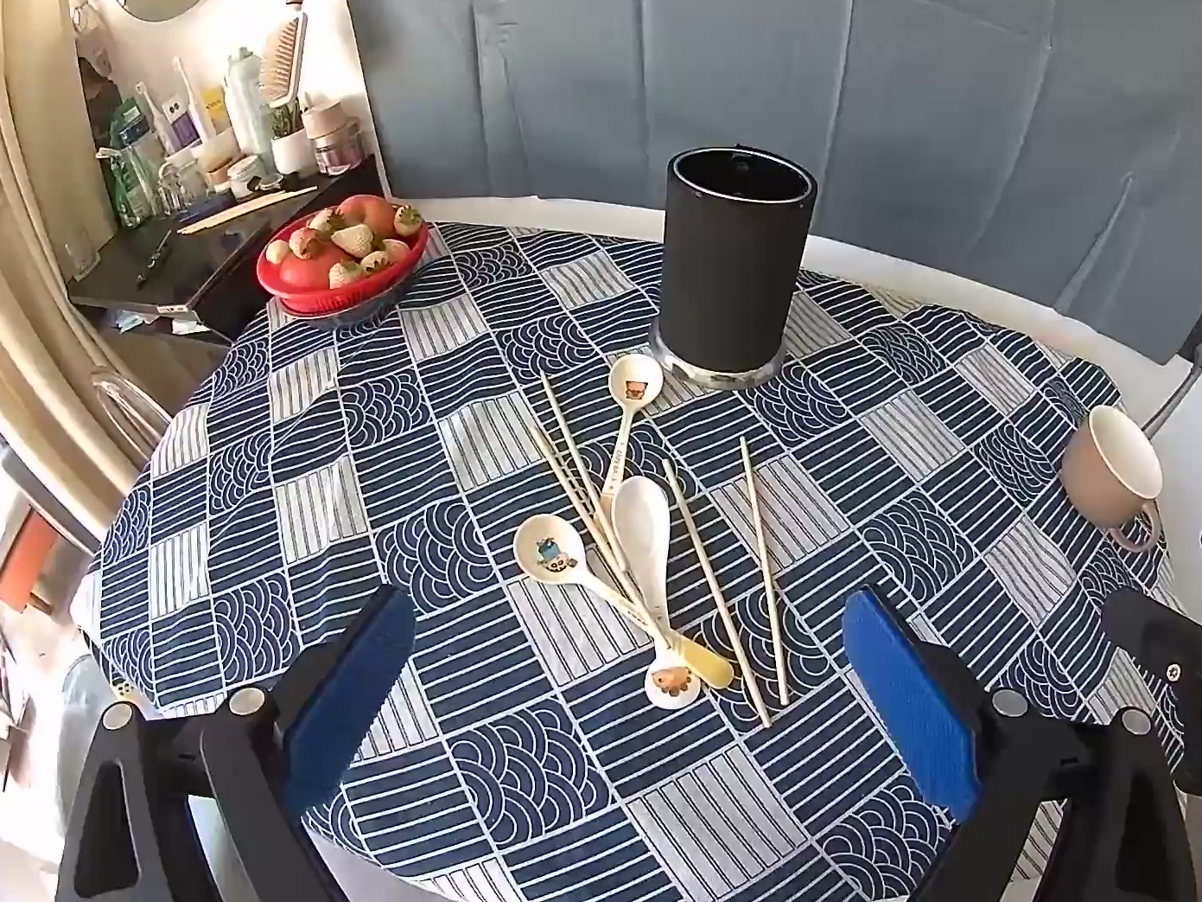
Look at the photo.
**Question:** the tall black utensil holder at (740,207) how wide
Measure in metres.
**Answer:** 0.098

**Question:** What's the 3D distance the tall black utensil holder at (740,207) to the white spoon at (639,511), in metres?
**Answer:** 0.201

